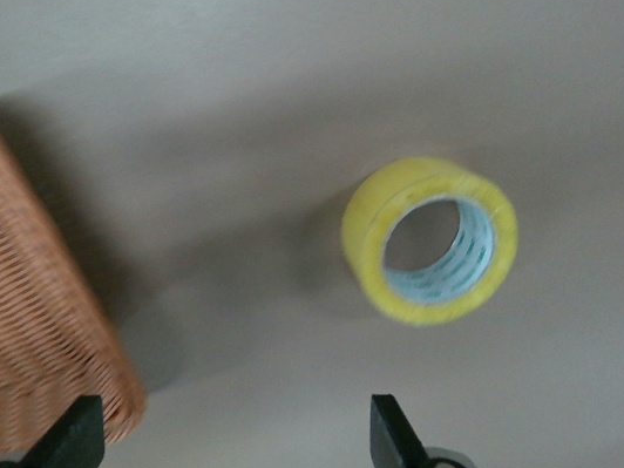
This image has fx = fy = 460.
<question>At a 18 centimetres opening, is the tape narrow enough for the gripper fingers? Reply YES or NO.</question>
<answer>YES</answer>
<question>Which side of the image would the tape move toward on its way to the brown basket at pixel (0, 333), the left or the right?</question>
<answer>left</answer>
